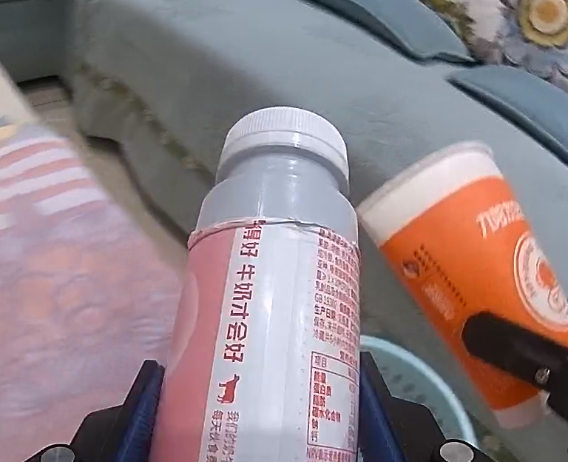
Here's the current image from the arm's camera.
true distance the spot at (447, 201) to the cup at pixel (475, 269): 2.8 centimetres
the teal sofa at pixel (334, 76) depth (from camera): 67.4 centimetres
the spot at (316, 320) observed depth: 9.4 centimetres
